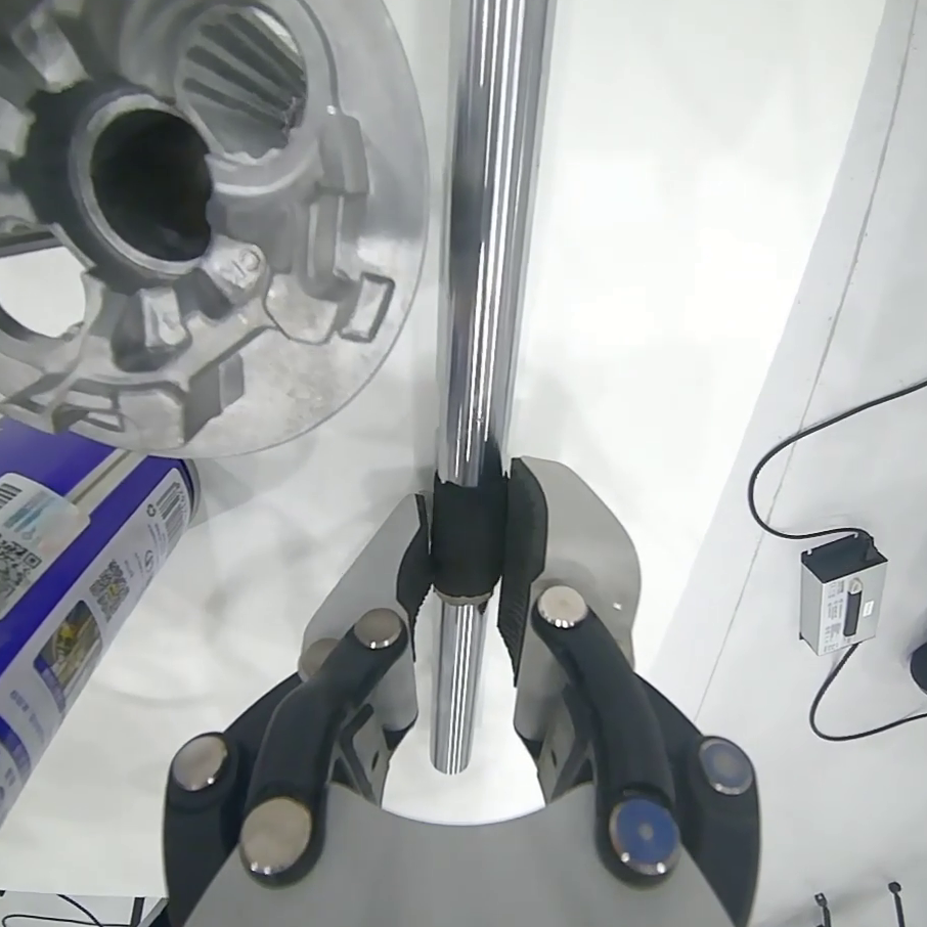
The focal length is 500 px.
**With the gripper opened to 30 cm, will the small grey adapter fit between the fingers?**
Yep

**How far does the camera sit from the small grey adapter in cm? Round it.**
86 cm

